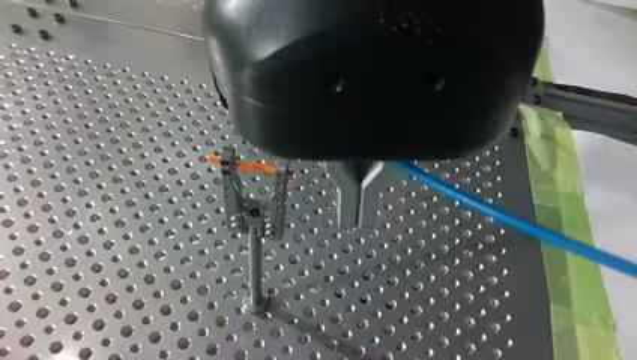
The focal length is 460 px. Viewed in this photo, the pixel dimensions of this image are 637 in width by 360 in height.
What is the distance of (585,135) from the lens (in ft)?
1.545

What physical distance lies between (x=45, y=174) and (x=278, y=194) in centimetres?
26.7

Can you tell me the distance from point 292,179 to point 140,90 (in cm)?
17.8

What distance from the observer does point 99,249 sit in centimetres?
34.8

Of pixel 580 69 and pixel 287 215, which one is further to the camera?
pixel 580 69

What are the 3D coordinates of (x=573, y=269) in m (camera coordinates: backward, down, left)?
(-0.385, 0.063, -0.209)

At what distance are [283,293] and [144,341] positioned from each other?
0.328 feet

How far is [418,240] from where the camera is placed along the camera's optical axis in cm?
38.6

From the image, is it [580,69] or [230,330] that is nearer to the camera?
[230,330]

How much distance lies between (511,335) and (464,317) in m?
0.036

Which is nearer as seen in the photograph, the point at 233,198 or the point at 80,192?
the point at 233,198

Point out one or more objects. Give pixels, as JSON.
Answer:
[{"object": "thin blue cable", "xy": [511, 218]}]

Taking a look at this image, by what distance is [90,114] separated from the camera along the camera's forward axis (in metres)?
0.423

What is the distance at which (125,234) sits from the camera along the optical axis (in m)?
0.359

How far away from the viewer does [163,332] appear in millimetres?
318

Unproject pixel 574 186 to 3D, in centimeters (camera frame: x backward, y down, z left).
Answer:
(-43.8, -0.7, -24.0)

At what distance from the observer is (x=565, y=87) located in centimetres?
52.9

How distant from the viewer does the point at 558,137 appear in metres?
0.470
